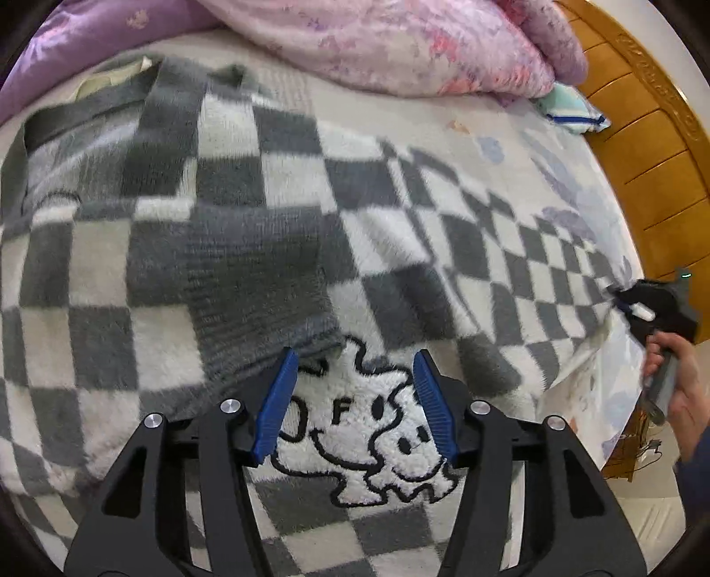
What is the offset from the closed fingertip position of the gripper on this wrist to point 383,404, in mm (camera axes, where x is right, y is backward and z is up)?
(16, -10, -29)

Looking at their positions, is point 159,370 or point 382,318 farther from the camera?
point 382,318

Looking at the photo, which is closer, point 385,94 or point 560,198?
point 385,94

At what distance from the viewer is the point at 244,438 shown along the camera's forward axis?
6.7cm

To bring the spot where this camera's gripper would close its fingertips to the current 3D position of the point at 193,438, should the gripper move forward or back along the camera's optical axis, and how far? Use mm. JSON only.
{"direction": "back", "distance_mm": 66}

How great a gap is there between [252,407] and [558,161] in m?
0.795

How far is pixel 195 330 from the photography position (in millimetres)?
113

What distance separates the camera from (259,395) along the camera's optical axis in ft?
0.279

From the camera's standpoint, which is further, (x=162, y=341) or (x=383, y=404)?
(x=383, y=404)

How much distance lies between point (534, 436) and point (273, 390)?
9.1cm

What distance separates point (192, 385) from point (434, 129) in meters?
0.398

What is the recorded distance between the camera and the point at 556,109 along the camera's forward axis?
565 millimetres

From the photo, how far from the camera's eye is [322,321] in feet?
0.460

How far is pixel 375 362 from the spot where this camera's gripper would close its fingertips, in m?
0.019

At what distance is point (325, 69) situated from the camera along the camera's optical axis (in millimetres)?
276

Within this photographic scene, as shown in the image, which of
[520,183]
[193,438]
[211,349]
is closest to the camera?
[193,438]

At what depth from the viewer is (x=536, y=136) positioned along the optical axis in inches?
19.29

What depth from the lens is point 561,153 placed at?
0.535m

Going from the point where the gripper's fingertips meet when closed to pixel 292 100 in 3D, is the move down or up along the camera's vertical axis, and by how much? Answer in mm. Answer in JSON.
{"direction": "up", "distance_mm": 255}

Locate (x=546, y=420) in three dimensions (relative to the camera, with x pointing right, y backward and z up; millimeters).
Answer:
(64, -66, -44)

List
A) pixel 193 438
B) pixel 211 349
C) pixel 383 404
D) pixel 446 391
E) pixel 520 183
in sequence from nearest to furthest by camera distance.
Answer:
pixel 193 438 < pixel 446 391 < pixel 211 349 < pixel 383 404 < pixel 520 183

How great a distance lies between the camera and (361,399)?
0.456 feet

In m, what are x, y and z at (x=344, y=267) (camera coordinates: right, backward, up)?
(-0.006, -0.151, 0.012)

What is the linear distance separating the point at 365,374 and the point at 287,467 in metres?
0.067

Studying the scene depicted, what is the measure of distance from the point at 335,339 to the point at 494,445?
3.79 inches

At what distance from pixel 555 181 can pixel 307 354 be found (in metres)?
0.624

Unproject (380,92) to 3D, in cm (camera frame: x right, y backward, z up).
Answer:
(3.7, -31.6, 28.0)
